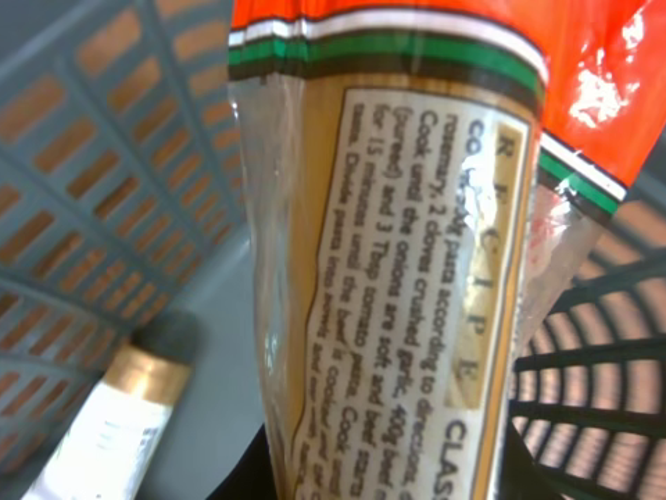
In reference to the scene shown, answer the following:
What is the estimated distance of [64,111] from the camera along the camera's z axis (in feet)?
0.554

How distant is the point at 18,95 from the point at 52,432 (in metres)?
0.256

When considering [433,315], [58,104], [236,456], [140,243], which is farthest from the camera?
[236,456]

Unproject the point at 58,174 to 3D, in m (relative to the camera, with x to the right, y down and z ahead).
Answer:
(-0.107, -0.030, 0.186)

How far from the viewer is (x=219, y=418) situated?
326mm

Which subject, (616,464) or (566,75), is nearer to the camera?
(566,75)

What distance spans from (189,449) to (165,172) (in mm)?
195

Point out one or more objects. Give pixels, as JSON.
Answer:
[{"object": "grey mesh plastic basket", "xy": [56, 209]}, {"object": "orange-topped clear pasta packet", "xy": [401, 250]}]

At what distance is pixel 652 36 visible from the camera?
66 millimetres

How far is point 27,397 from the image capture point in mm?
273

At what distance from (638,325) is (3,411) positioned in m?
0.329

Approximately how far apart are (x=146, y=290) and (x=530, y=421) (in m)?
0.248

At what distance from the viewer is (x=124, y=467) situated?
28.1cm

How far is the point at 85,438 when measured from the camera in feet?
0.940

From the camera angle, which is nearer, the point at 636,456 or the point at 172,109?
the point at 636,456

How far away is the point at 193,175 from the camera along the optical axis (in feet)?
0.855

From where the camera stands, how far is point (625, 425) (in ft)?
0.603

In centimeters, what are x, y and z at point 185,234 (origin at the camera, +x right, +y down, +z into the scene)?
(-9.3, -1.0, 29.6)
